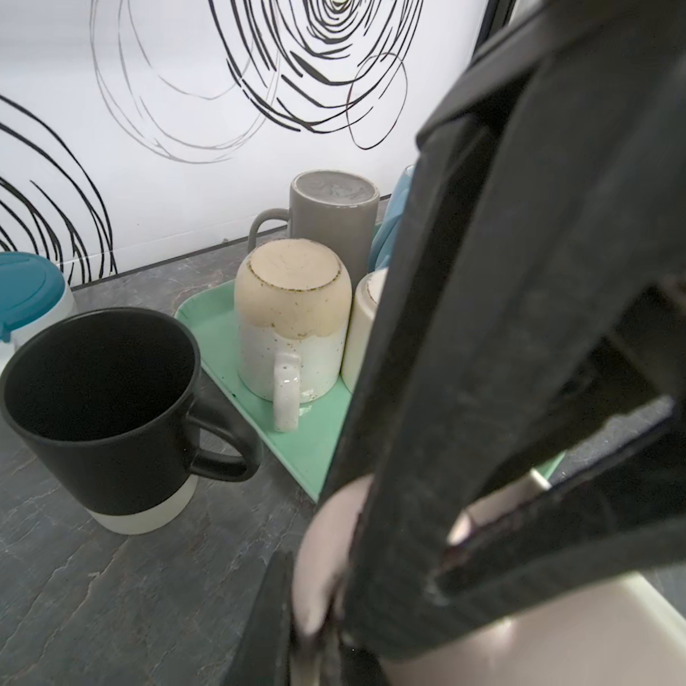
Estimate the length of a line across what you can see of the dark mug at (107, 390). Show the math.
Physical size ≈ 12.2 cm
Edge pixels: (62, 321), (183, 508)
Size in the image = √((183 - 62)² + (508 - 321)²) = 223 px
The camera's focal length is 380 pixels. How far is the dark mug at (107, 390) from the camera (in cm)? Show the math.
Depth = focal length × physical size / size in the image = 380 × 12.2 / 223 = 20.8 cm
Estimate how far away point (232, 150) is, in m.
0.467
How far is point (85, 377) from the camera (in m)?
0.224
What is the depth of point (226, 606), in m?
0.211
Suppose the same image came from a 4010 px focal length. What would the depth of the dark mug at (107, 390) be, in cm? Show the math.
Depth = focal length × physical size / size in the image = 4010 × 12.2 / 223 = 219.4 cm
